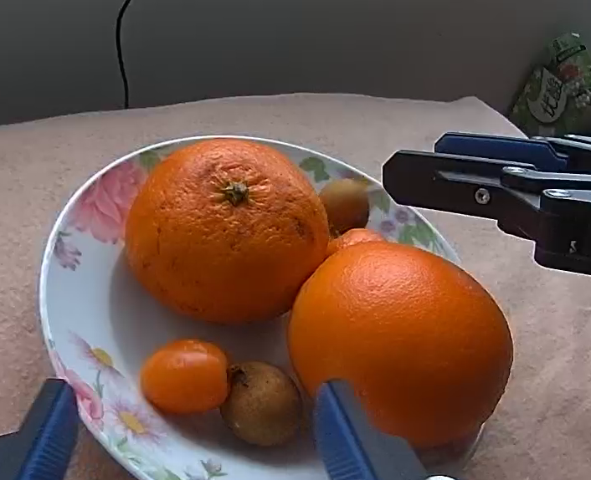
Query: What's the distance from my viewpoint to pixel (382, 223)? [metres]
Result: Roughly 0.245 metres.
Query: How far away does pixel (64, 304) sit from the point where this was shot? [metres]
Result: I'd say 0.152 metres.
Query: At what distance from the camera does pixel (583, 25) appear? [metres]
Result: About 0.763 metres.
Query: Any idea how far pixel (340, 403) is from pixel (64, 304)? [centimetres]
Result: About 9.8 centimetres apart.
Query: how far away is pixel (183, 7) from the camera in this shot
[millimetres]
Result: The depth is 400 millimetres.
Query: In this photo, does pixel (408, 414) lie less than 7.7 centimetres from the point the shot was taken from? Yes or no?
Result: no
